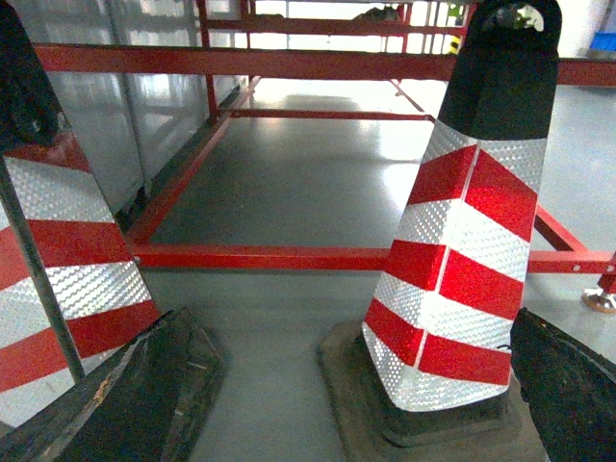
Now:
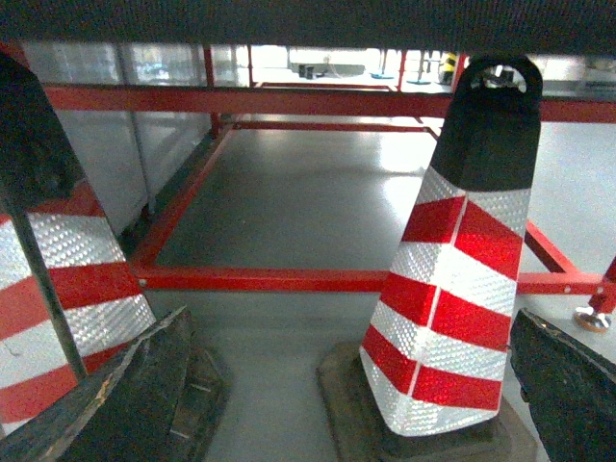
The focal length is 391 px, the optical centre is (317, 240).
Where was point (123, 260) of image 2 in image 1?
[112, 222]
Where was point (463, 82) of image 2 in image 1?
[474, 25]
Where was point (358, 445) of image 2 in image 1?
[361, 423]
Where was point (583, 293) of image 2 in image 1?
[593, 271]
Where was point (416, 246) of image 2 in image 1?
[423, 207]
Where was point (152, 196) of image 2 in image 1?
[148, 180]
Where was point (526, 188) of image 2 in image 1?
[542, 137]
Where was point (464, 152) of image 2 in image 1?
[476, 97]
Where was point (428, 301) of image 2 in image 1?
[436, 263]
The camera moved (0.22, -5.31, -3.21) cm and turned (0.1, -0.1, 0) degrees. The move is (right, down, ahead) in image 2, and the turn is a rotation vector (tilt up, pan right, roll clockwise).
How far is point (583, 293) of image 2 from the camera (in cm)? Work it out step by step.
Match in image 1: (593, 271)
Lens distortion: small
Without the rotation = (593, 271) rotated by (-0.1, 0.1, 0) degrees = (594, 272)
Parallax in y = 272 - 293 = -21 px
Pixels from centre = 272 - 240 = 32 px
Depth = (focal length · move down - pixels from centre · move ahead) / parallax = (391 · (-5.31) - 32 · (-3.21)) / (-21) = (-2076.21 - (-102.72)) / (-21) = -1973.49 / (-21) = 94.0 cm
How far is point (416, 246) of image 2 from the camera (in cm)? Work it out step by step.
Match in image 1: (423, 207)
Lens distortion: small
Without the rotation = (423, 207) rotated by (-0.1, 0.1, 0) degrees = (424, 208)
Parallax in y = 208 - 246 = -38 px
Pixels from centre = 208 - 240 = -32 px
Depth = (focal length · move down - pixels from centre · move ahead) / parallax = (391 · (-5.31) - (-32) · (-3.21)) / (-38) = (-2076.21 - 102.72) / (-38) = -2178.93 / (-38) = 57.3 cm
